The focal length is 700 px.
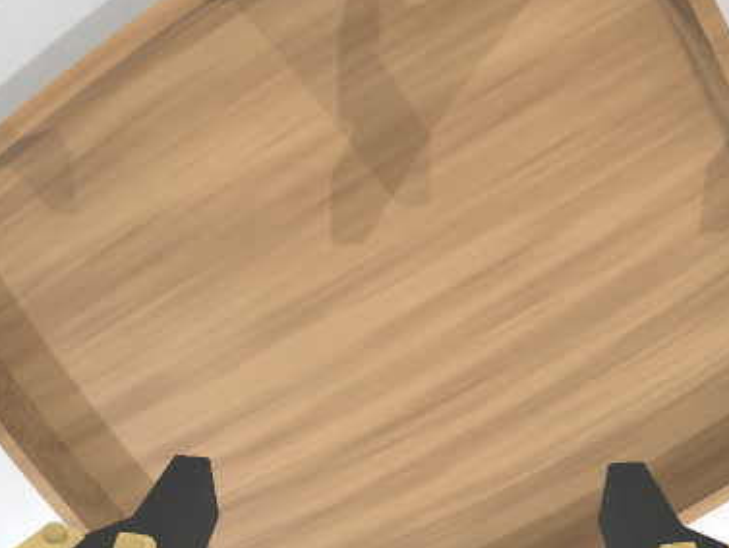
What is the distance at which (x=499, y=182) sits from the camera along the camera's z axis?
0.536ft

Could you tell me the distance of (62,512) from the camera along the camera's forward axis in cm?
18.5

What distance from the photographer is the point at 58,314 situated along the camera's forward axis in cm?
18.2

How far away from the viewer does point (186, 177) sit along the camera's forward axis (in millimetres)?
167

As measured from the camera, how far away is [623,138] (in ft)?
0.519

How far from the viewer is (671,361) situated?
0.580 ft

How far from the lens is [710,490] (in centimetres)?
17.3
